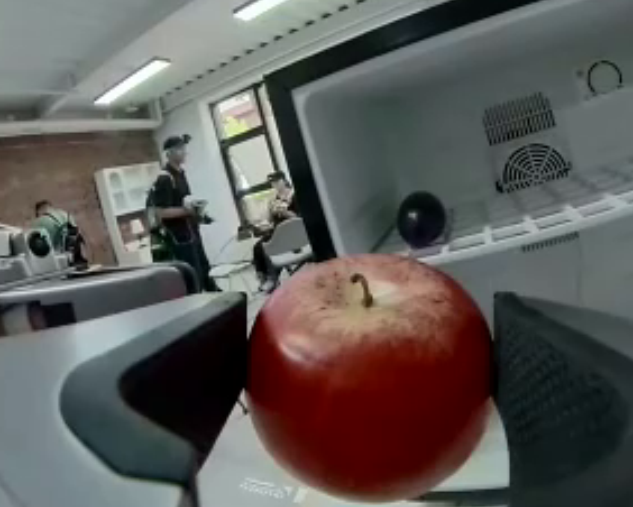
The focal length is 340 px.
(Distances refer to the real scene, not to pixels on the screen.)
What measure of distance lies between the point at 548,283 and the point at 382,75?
36.6 cm

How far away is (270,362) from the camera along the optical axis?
9.3 centimetres

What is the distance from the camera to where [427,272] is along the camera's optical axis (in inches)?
4.02

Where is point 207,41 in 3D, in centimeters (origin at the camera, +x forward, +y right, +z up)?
(313.6, -126.8, 218.6)

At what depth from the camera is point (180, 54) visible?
3299 millimetres

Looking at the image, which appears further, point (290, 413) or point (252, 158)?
point (252, 158)

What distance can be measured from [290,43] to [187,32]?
123.1cm

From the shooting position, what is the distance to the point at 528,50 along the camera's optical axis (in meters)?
0.245

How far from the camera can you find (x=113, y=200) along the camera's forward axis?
426.7 centimetres

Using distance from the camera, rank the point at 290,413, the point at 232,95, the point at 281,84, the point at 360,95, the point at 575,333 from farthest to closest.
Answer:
the point at 232,95 → the point at 360,95 → the point at 281,84 → the point at 290,413 → the point at 575,333

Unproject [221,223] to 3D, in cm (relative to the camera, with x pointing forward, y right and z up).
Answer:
(447.7, -124.0, 35.6)

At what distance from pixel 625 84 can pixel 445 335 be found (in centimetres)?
43.1

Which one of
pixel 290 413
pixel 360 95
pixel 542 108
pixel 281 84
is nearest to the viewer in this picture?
pixel 290 413

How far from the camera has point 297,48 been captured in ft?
11.320

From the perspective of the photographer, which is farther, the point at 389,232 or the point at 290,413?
the point at 389,232

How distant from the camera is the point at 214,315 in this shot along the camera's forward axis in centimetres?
9.0

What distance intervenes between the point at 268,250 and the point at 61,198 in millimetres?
2979

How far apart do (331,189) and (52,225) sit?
3743 mm

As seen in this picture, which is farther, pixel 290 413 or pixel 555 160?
pixel 555 160

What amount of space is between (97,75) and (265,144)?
2.007 metres

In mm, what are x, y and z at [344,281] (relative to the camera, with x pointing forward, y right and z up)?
(104, 8, -8)

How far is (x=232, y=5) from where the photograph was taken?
2.563 metres

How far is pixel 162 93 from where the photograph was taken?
412.8 cm
